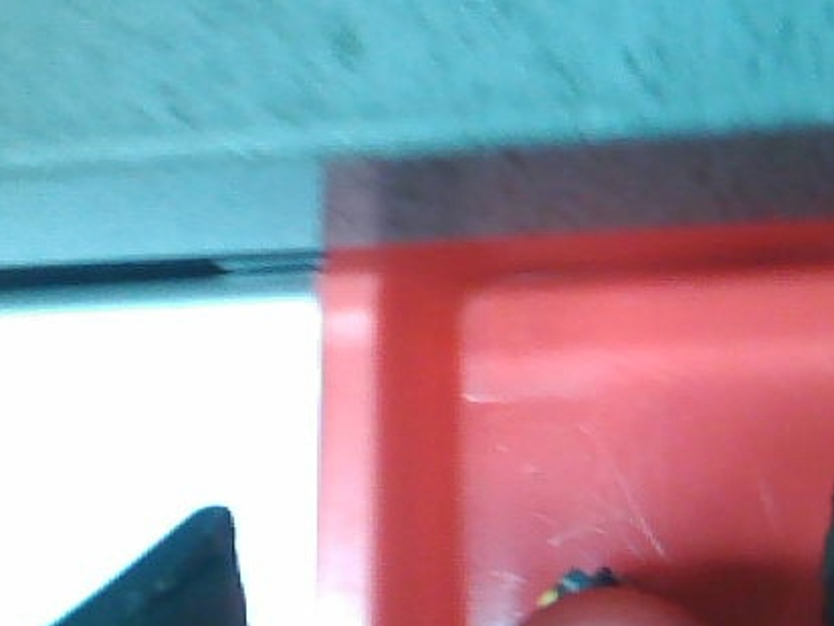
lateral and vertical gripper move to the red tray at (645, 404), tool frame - Right: 23 mm, down: 26 mm
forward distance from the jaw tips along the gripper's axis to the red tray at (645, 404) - 96 mm
